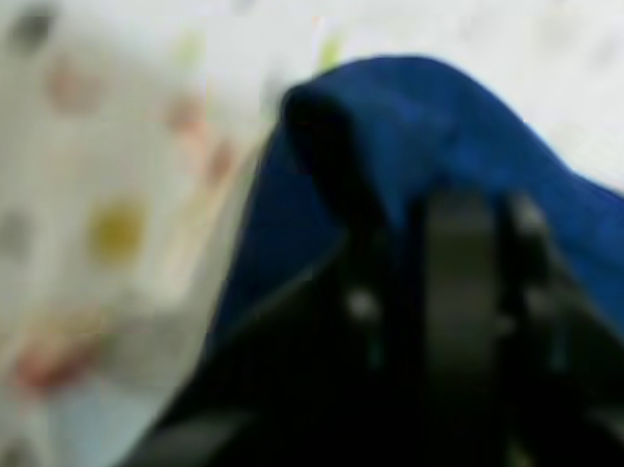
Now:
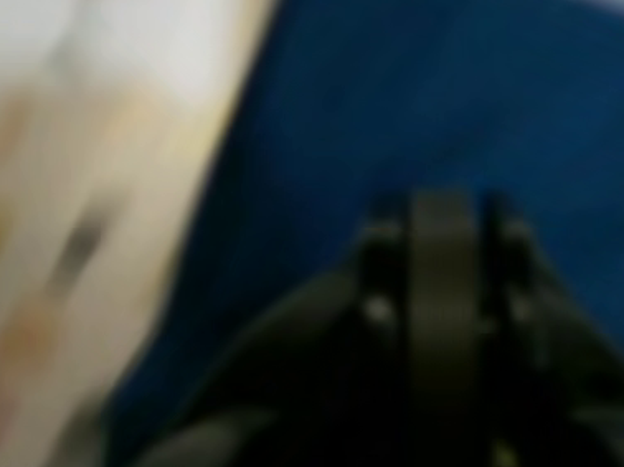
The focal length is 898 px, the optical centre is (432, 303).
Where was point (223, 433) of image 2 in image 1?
on the gripper
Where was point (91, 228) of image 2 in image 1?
out of view
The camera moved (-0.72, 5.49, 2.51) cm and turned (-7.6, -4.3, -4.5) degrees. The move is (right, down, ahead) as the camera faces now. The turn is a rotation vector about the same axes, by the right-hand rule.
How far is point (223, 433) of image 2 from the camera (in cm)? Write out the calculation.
Same point in image 1: it moves with the camera, so can't triangulate
Depth by eye ≈ 7.9 cm
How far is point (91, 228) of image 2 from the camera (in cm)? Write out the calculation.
Same point in image 1: out of view, so can't triangulate
Depth by eye ≈ 15.3 cm
